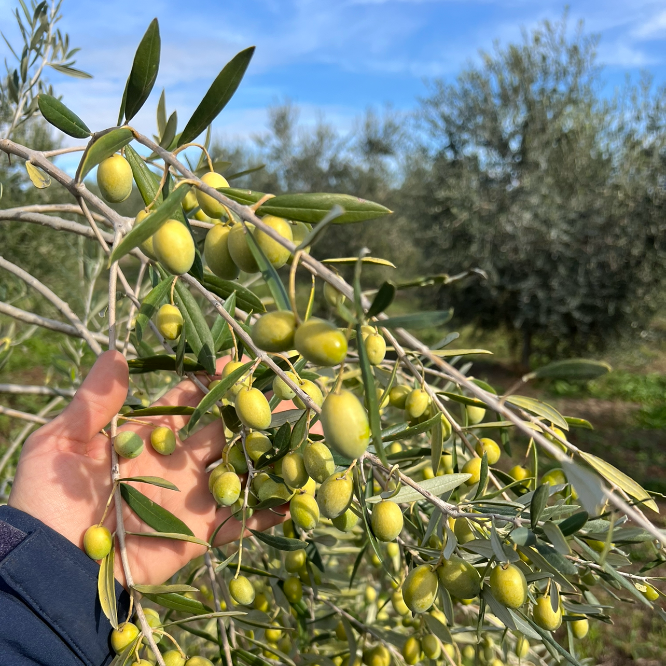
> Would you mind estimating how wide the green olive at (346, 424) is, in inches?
0.6 inches
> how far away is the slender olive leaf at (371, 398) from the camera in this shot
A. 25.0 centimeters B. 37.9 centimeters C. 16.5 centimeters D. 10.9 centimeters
A
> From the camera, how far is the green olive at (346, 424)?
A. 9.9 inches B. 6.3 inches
A
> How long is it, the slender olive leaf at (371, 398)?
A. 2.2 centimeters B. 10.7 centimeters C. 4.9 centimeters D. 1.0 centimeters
C
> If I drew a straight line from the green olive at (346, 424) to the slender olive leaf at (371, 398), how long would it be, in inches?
0.5 inches
